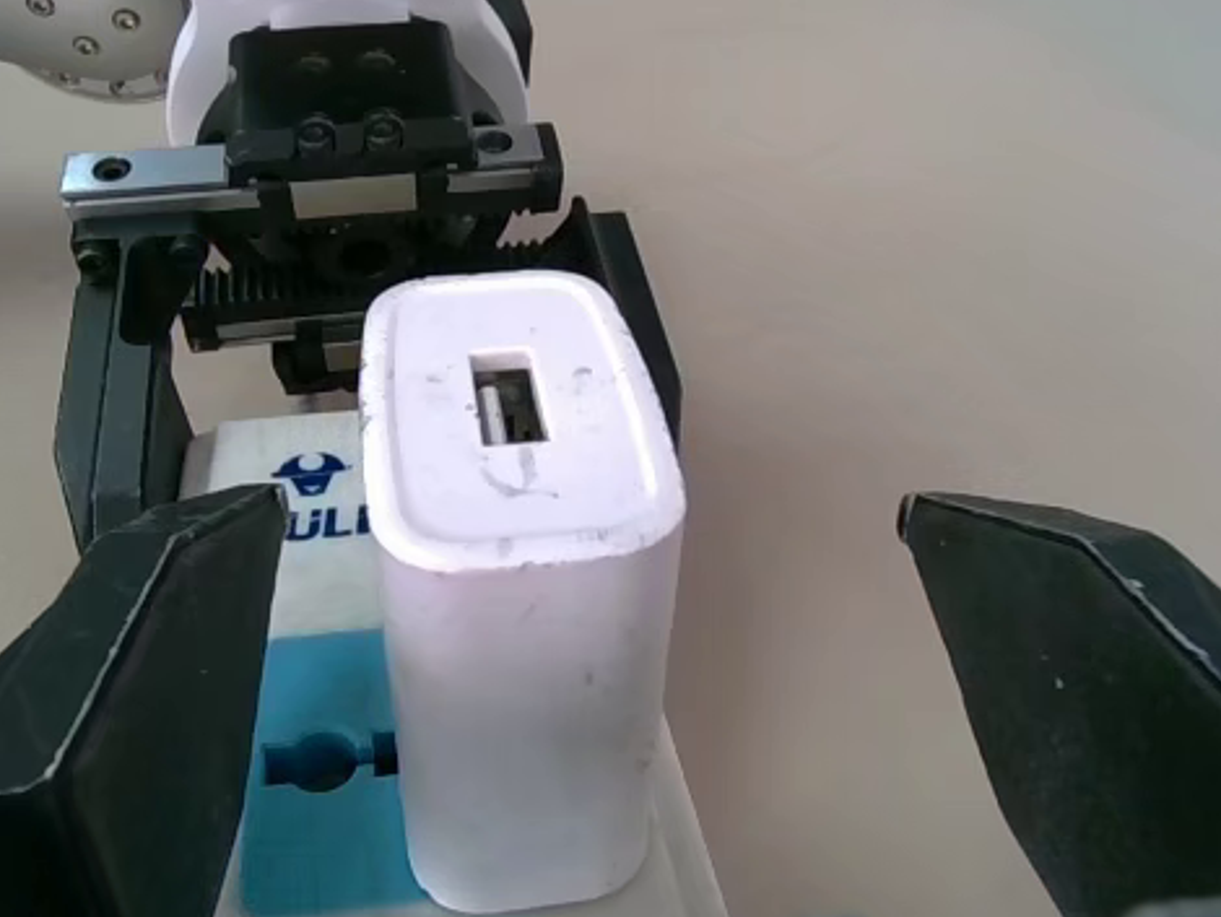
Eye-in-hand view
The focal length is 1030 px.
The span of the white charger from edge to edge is 2.5 cm.
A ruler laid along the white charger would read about 6.6 cm.
